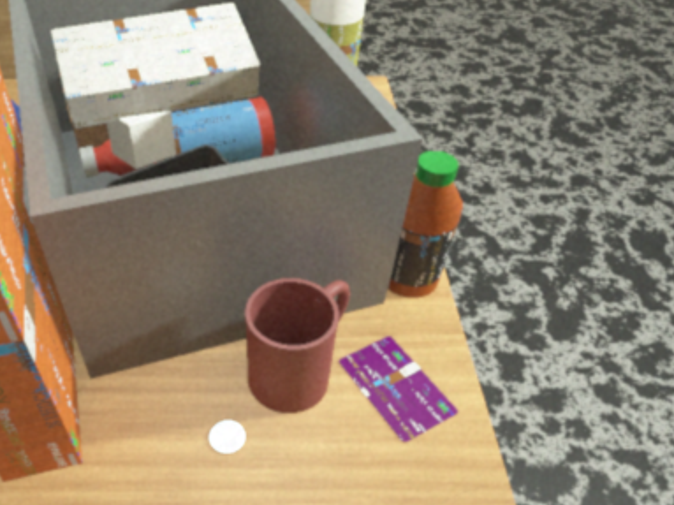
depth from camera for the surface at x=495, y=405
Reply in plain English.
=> Depth: 1364 millimeters.
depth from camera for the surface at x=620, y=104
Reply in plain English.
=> Depth: 2387 millimeters.
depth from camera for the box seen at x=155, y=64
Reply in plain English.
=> Depth: 512 millimeters.
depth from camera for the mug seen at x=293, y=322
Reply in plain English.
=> Depth: 467 millimeters.
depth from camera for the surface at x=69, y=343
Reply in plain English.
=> Depth: 447 millimeters.
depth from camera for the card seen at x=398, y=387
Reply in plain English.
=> Depth: 473 millimeters.
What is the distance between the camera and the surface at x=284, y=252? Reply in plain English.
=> 441 millimeters or so.
